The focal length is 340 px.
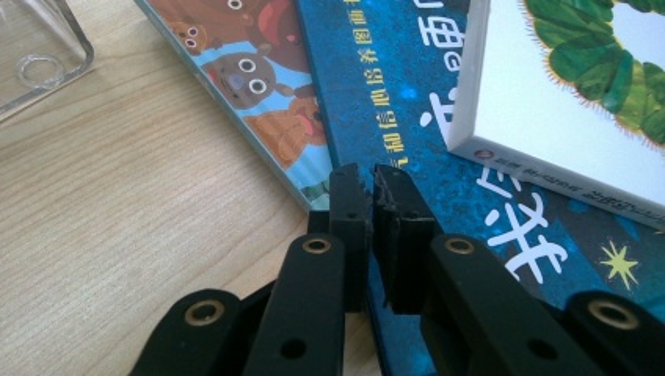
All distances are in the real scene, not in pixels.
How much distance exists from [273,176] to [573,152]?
0.366 feet

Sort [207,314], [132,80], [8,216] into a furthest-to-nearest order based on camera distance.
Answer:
1. [132,80]
2. [8,216]
3. [207,314]

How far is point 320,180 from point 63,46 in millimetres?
119

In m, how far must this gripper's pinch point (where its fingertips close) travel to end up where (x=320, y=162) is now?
0.022

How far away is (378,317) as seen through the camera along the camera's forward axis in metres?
0.105

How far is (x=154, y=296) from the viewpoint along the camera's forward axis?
11.8 cm

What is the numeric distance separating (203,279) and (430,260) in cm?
8.7

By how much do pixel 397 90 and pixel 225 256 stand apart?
9.1 centimetres

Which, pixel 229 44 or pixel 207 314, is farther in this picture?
pixel 229 44

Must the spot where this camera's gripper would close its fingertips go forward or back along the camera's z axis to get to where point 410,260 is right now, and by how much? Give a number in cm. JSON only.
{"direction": "back", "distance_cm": 3.5}

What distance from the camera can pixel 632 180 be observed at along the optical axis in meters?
0.122

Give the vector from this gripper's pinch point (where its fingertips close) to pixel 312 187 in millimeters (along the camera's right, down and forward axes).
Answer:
(-17, -2, 9)

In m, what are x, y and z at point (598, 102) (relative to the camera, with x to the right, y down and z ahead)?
(0.102, -0.033, 0.130)

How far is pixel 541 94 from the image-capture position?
0.409 feet

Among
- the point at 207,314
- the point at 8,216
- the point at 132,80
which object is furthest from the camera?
the point at 132,80

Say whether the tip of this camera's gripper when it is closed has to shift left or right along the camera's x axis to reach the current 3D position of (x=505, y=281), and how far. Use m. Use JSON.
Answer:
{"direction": "right", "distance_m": 0.021}

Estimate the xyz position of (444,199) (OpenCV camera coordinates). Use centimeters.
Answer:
(4.0, 0.4, 12.1)

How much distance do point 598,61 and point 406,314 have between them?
0.439 ft

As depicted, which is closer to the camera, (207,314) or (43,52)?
(207,314)

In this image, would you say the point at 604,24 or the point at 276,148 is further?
the point at 604,24

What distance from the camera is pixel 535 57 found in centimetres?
13.0

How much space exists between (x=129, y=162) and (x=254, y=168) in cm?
4.7

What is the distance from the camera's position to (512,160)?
12.0cm

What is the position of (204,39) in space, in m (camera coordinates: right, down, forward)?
(-0.048, -0.056, 0.128)

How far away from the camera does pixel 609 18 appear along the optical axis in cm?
14.8

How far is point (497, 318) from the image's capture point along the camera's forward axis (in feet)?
0.172

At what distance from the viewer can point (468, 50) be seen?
0.454 ft
